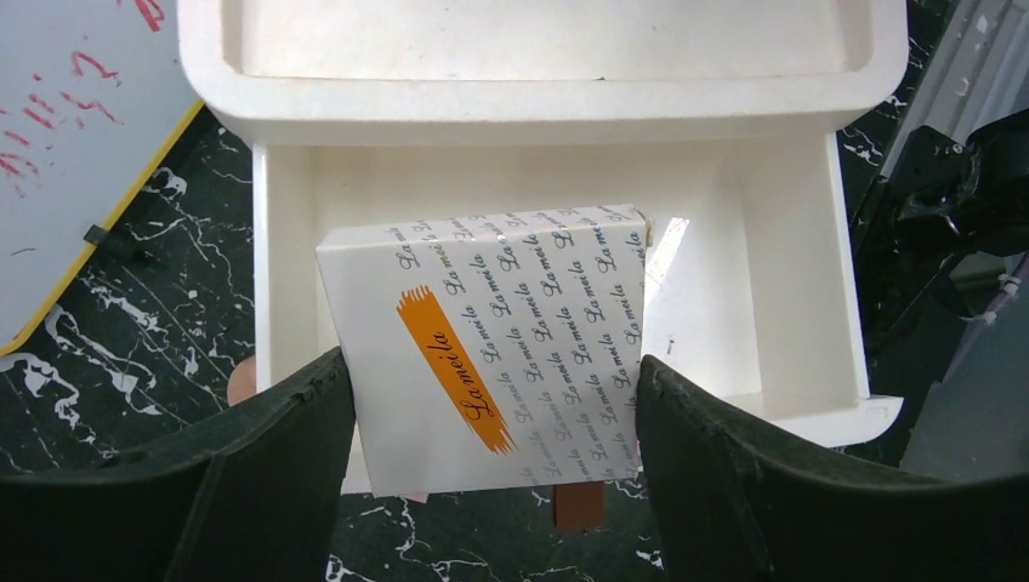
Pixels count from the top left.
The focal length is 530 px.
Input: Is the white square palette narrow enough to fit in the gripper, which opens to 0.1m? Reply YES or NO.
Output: YES.
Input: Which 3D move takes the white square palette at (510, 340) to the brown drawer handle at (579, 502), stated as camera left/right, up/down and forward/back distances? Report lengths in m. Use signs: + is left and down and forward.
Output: -0.029, +0.074, +0.085
